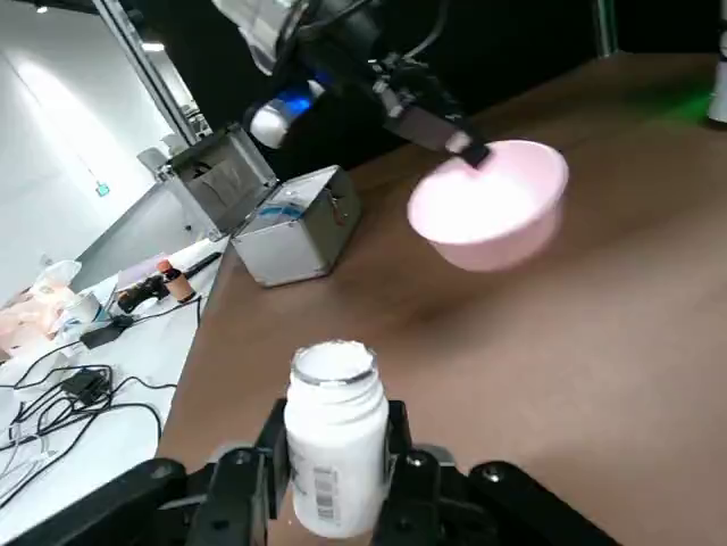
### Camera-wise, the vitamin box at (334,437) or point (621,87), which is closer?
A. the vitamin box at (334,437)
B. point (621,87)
A. the vitamin box at (334,437)

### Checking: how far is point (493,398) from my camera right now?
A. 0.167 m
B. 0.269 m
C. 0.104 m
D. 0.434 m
D. 0.434 m

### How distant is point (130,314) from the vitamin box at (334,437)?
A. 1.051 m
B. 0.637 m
A. 1.051 m

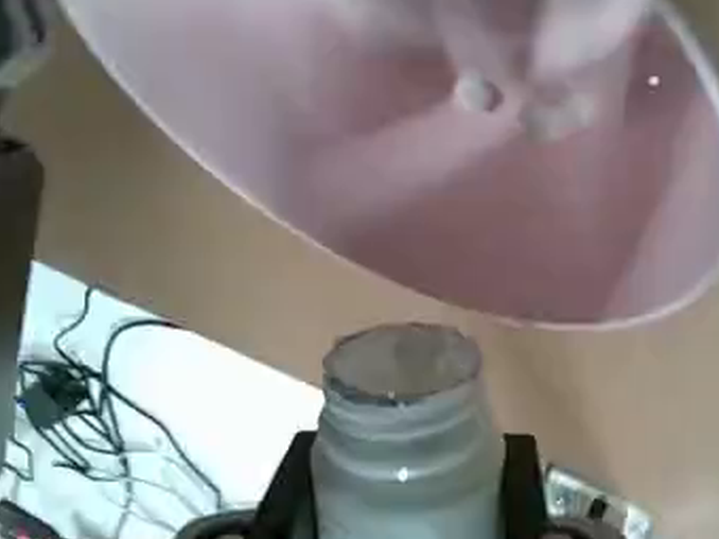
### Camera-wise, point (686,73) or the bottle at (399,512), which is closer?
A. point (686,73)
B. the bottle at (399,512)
B. the bottle at (399,512)

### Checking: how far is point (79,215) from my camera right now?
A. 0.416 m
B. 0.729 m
B. 0.729 m

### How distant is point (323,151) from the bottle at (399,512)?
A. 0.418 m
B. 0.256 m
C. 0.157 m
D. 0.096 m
C. 0.157 m

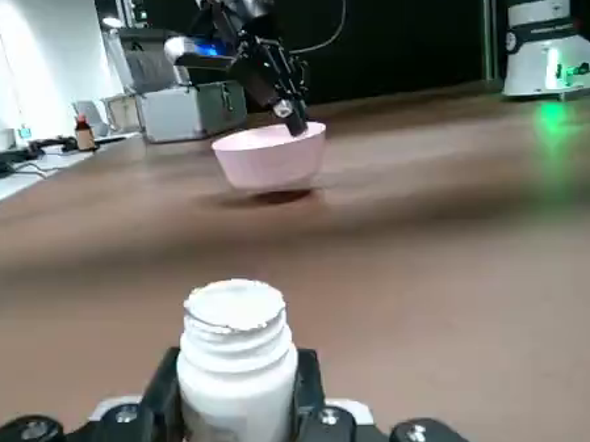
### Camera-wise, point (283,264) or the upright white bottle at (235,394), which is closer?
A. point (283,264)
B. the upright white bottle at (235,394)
B. the upright white bottle at (235,394)

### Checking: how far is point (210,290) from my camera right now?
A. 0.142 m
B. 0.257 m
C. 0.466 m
A. 0.142 m

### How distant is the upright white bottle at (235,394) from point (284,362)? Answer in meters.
0.015 m

